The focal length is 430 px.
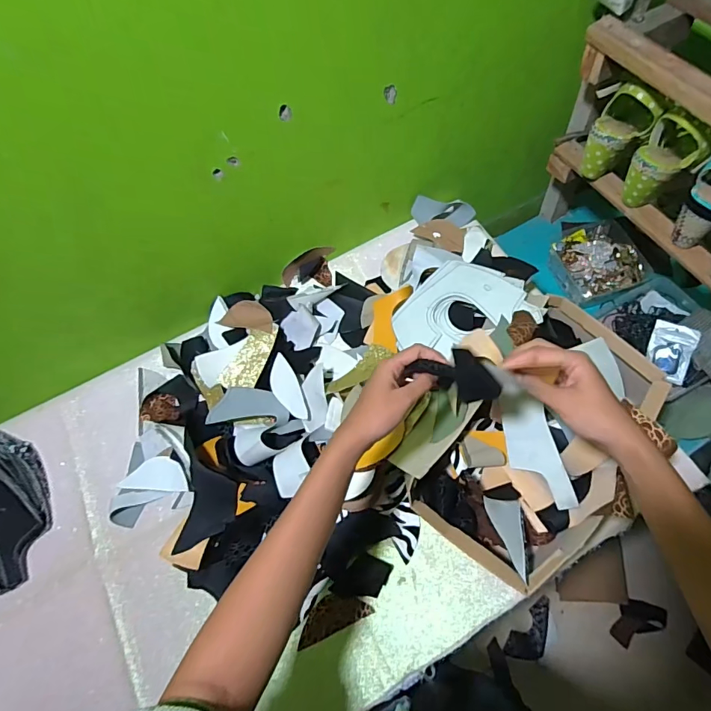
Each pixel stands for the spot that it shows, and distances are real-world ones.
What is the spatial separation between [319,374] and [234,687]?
0.387m

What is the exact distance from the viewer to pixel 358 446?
41.9cm

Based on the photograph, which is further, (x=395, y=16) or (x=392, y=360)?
(x=395, y=16)

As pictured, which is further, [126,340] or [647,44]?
[126,340]

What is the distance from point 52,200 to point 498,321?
59.5 cm

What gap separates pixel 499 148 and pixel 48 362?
0.848 m

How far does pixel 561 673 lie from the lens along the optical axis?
1.119m

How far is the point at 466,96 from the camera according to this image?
64.1 centimetres

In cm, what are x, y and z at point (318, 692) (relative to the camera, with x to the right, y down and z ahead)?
(-3.8, 40.0, 55.8)

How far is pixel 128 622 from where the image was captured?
62.8cm

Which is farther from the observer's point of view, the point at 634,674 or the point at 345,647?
the point at 634,674

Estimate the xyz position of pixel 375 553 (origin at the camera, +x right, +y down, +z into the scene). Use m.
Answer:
(0.033, 0.265, 0.610)

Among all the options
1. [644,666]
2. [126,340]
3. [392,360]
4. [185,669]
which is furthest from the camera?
[644,666]

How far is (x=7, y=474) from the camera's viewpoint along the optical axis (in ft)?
2.261

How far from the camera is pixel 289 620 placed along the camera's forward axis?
37.9 cm

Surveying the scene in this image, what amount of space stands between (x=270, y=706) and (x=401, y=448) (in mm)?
332

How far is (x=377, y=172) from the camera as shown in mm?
705

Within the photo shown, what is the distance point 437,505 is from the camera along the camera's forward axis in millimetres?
533

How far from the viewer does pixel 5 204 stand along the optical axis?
1.817 ft

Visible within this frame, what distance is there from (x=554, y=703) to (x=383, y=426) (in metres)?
1.145

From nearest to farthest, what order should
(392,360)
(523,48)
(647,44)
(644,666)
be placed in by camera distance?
(392,360)
(647,44)
(523,48)
(644,666)

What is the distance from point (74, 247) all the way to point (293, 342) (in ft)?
1.060

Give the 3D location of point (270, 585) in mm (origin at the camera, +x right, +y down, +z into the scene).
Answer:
(-65, 182, 373)
